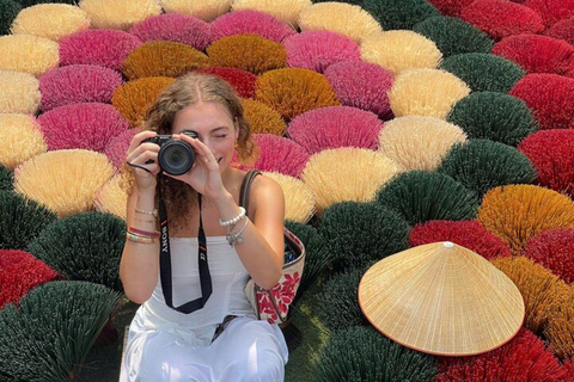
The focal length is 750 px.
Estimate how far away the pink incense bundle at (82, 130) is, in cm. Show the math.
Edge pixels: (39, 126), (127, 126)
Physical size: about 37.8 cm
Size in the image = 127 - 39 = 88 px
Depth = focal length * physical size / size in the image = 750 * 37.8 / 88 = 322.2 cm
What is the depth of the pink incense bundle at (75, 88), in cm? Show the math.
Edge pixels: (39, 90), (122, 79)
Physical size: about 39.4 cm
Size in the image = sqrt((122 - 39)^2 + (90 - 79)^2) = 84 px
Depth = focal length * physical size / size in the image = 750 * 39.4 / 84 = 351.8 cm
